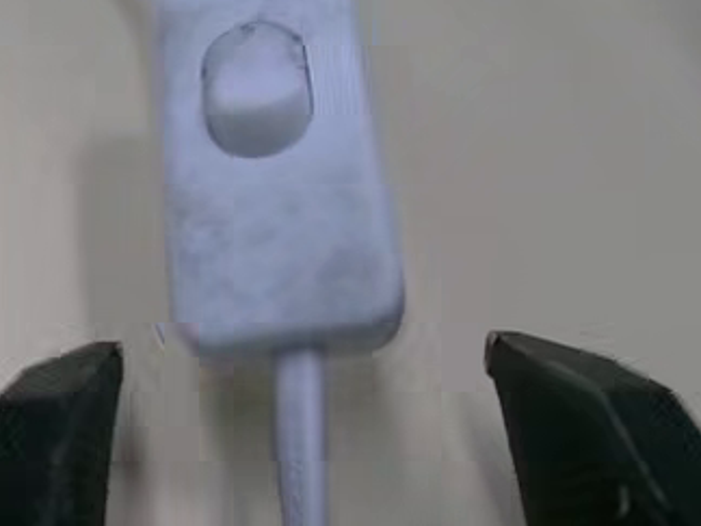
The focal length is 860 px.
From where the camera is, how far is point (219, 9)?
108 mm

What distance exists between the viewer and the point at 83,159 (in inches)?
5.35

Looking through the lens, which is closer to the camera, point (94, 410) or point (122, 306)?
point (94, 410)

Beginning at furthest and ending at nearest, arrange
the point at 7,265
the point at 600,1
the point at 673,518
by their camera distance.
the point at 600,1 > the point at 7,265 > the point at 673,518

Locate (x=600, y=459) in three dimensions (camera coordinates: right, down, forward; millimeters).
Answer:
(21, 17, 77)

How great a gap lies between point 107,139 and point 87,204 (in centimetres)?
1.4

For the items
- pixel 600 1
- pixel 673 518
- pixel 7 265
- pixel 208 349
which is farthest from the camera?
pixel 600 1

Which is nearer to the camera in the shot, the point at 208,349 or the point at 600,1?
the point at 208,349

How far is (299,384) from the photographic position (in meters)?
0.093

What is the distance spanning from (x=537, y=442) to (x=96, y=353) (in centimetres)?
5.1

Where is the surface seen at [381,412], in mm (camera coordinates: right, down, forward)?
(4, 21, 121)

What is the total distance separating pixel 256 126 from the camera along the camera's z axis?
0.099 m

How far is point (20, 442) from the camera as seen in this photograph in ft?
0.234

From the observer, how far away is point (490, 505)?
0.383 feet

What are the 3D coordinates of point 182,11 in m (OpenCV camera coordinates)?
(-0.021, -0.032, 0.108)

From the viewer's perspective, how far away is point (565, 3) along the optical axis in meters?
0.179

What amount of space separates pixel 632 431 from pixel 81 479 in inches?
1.94

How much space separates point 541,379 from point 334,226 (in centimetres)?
2.8

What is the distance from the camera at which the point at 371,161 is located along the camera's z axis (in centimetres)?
9.9

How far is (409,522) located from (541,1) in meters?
0.112

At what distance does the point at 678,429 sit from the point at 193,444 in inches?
2.41

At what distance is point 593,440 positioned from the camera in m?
0.079
